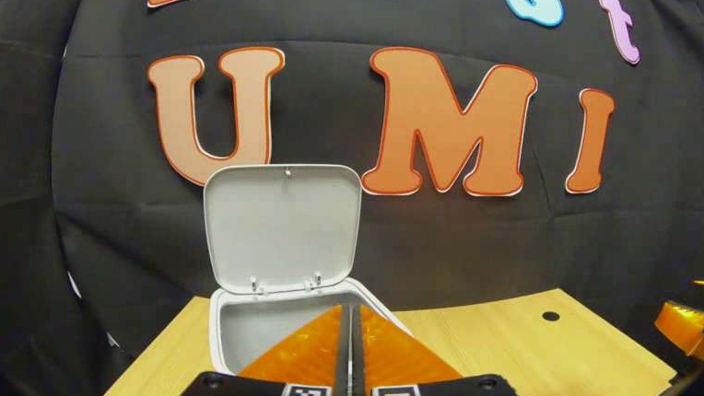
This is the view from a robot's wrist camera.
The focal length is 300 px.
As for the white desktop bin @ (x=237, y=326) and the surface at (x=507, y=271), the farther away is the surface at (x=507, y=271).
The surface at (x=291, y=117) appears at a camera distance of 53cm.
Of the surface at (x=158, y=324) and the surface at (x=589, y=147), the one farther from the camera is the surface at (x=158, y=324).
